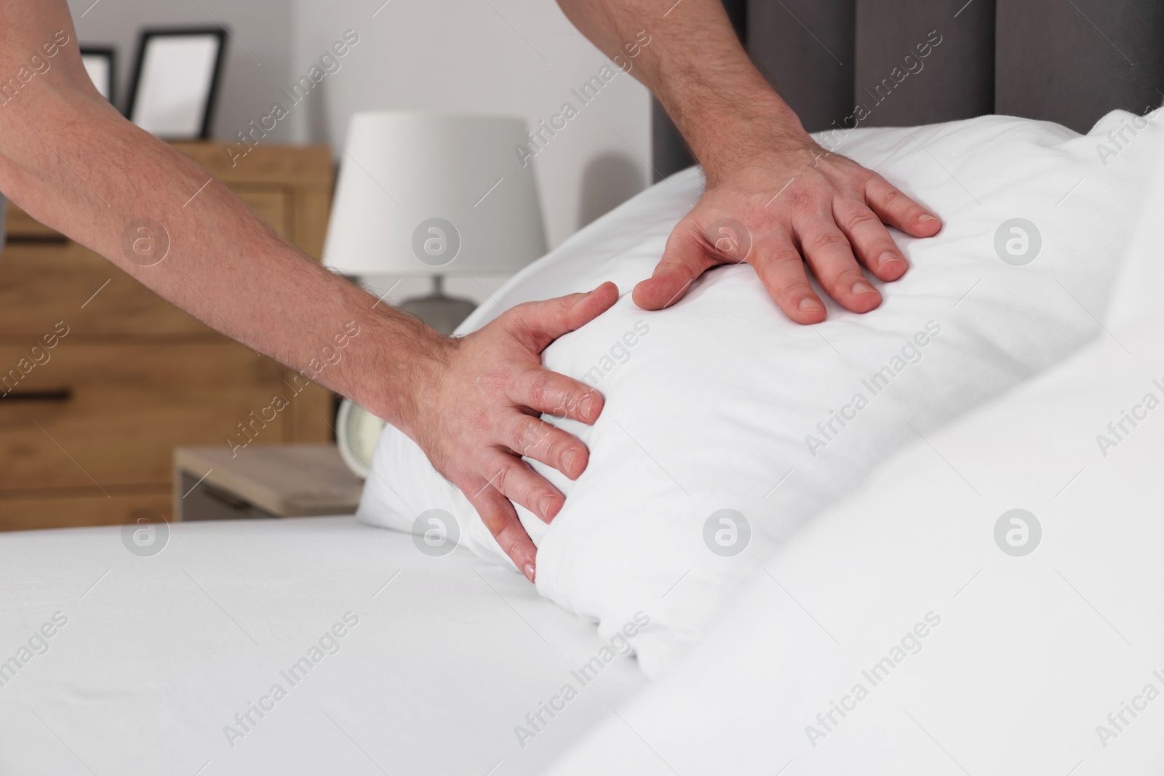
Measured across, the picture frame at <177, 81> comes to 18 centimeters.
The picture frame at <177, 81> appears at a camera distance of 249 centimeters.
